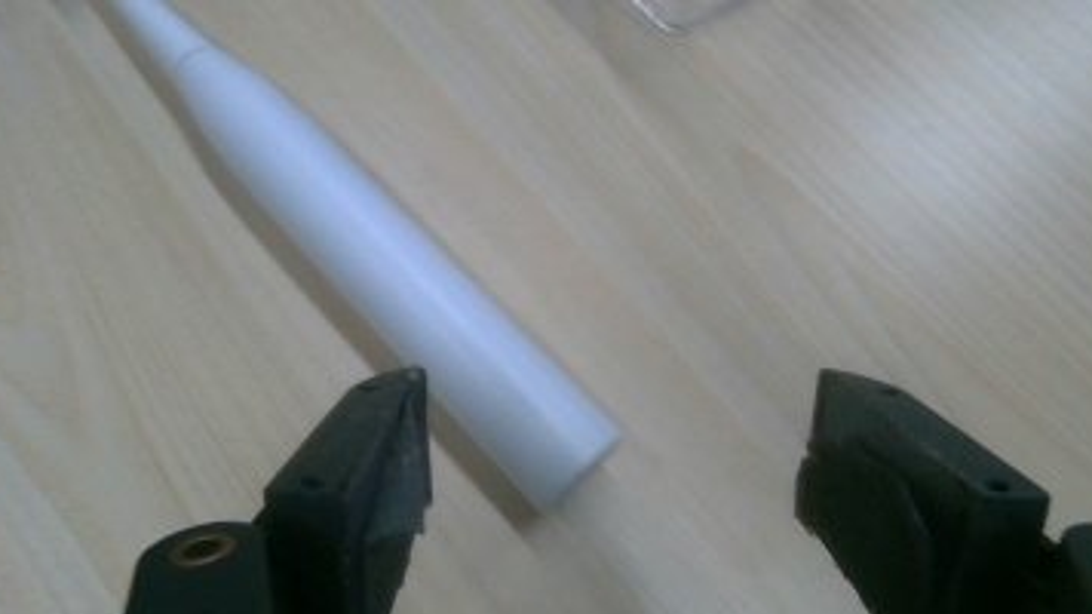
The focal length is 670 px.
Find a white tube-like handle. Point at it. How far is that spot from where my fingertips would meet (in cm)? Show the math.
Where the fingertips would meet: at (609, 407), depth ≈ 11.2 cm
White tube-like handle: at (522, 409), depth ≈ 14.8 cm
Forward = object depth - fingertip depth = 14.8 - 11.2 = 3.6 cm
Right of the fingertips ≈ -1.6 cm
Down from the fingertips ≈ 0.3 cm
Total distance = √(forward² + right² + down²) = √(3.6² + (-1.6)² + 0.3²) = 4.0 cm
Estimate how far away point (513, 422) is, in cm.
14.8
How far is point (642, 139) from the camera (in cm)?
20.5
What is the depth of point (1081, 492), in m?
0.181
